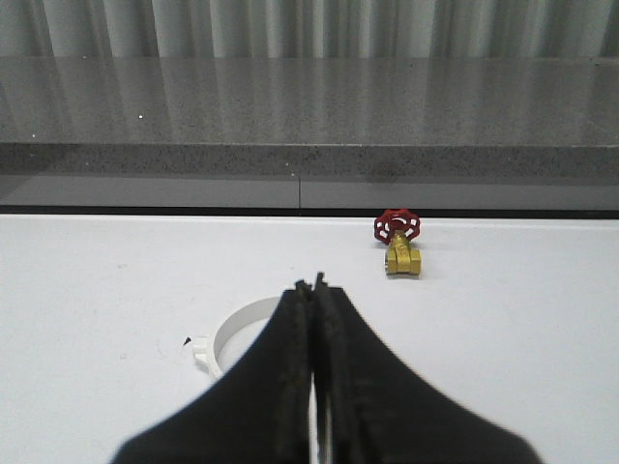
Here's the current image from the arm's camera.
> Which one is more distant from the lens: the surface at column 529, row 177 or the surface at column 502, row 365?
It's the surface at column 529, row 177.
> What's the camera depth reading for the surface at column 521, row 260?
It's roughly 51.6 centimetres from the lens.
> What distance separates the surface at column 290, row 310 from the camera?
The depth is 11.0 centimetres.
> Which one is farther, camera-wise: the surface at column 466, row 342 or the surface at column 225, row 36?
The surface at column 225, row 36 is further.
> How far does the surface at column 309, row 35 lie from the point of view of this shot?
The depth is 106.5 centimetres.
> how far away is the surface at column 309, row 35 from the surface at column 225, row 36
Estimated: 19.1 centimetres.
